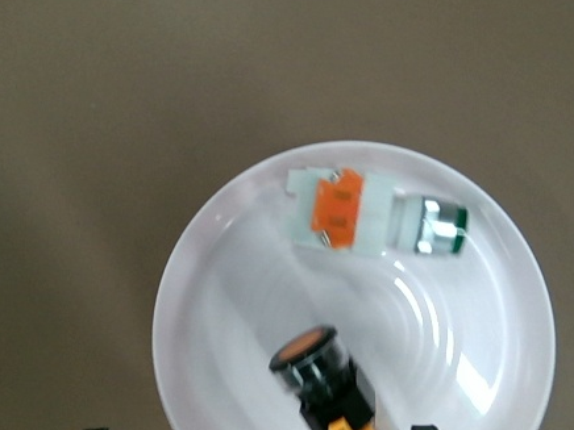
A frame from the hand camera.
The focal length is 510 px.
Tell me the distance from the camera to the surface at <191, 280>. Measure in centimetres. Just the number.
=> 25.3
Find the depth of the surface at <188, 372>. Measure in centimetres. Just the number.
=> 24.9
Report the depth value at the surface at <127, 338>. Measure in centimetres. Just the number.
=> 26.2
Need depth of the surface at <142, 120> from the camera. Measure in centimetres. Just the number.
=> 27.3
Is distance camera to the surface at <260, 412> smaller than 10 cm? (Y/N)
=> N
what is distance of the surface at <191, 69> to the camera
Measure in centimetres. Just the number.
=> 27.3
How far into the scene is the surface at <128, 257>, counting from the camera, in centimetres? Just the number.
=> 26.6
